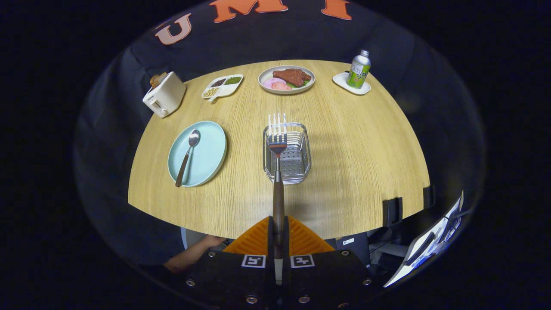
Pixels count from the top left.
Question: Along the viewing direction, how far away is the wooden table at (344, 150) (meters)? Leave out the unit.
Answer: 0.326

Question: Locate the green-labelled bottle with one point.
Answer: (359, 69)

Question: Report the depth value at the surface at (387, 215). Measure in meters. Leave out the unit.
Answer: 0.235

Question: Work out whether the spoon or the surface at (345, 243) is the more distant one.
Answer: surface at (345, 243)

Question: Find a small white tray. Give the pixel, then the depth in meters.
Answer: (342, 81), 0.424 meters

